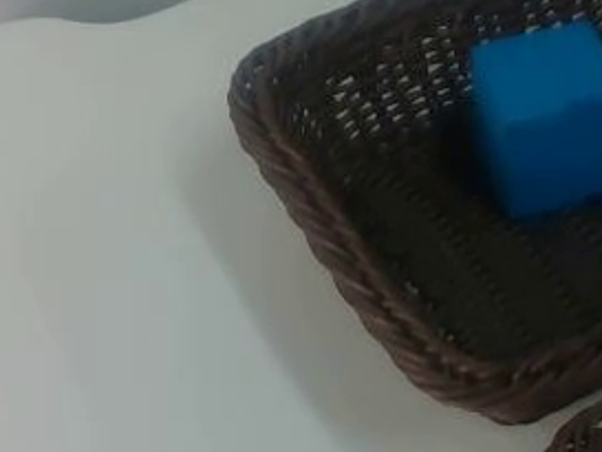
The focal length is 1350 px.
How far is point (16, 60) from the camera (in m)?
0.623
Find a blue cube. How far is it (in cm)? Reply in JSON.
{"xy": [552, 117], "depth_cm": 50.3}
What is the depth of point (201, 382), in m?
0.523
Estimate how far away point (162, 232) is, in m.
0.565
